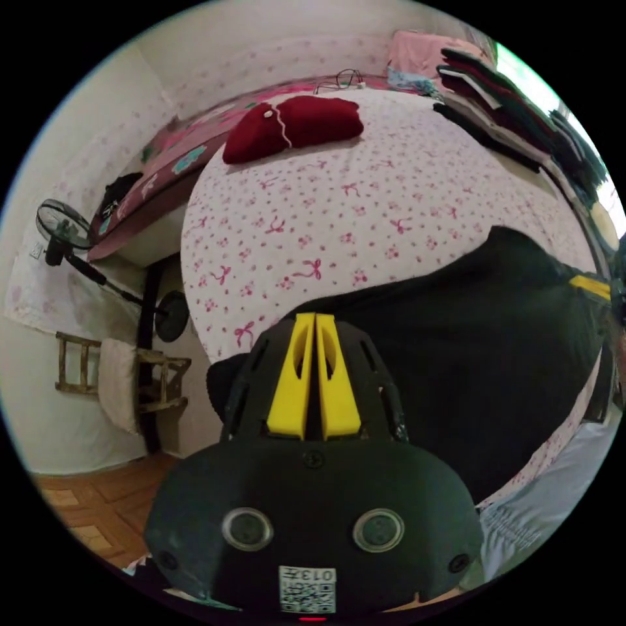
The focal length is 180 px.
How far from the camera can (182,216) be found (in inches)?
29.56

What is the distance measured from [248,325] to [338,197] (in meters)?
0.223

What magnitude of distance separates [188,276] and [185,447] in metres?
1.489

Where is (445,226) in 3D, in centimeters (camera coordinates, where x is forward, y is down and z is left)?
(21.2, -13.6, -18.8)

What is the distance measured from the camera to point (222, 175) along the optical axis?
0.991 feet

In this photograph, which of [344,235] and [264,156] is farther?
[264,156]

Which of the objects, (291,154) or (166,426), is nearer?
(291,154)

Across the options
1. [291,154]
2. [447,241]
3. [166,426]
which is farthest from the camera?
[166,426]

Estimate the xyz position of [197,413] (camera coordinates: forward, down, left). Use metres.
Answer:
(0.995, 0.636, 0.808)

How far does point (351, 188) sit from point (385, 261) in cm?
14.2

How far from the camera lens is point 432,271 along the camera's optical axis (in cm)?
20.2

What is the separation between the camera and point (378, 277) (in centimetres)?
20.8

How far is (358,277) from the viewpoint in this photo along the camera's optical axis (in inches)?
8.28

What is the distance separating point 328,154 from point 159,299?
1668mm

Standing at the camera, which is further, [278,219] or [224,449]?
[278,219]

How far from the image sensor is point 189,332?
1.114m

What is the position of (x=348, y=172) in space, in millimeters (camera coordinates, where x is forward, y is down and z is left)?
(254, -250, -54)

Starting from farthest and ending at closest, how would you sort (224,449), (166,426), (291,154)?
(166,426), (291,154), (224,449)

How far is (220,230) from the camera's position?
25.7 cm

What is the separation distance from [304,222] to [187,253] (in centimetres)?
20.5

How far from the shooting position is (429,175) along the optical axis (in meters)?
0.238

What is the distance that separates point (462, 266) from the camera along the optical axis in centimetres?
17.6

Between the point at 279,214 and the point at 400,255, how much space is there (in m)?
0.182
